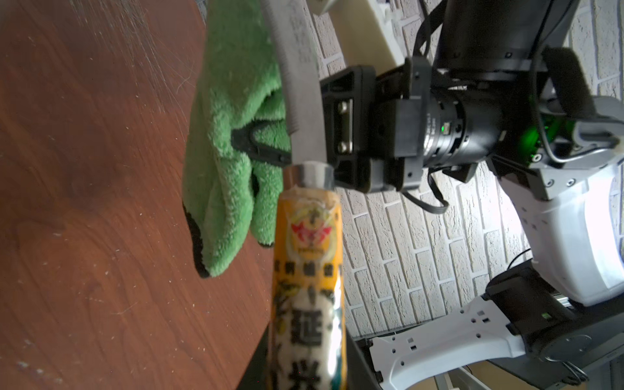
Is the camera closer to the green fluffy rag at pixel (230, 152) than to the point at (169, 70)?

Yes

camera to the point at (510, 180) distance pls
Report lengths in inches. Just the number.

8.0

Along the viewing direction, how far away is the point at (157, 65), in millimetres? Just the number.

282

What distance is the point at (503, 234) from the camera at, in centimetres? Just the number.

58.9

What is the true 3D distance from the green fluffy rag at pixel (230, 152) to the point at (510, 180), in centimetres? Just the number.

24.6

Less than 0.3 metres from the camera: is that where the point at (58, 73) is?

Yes

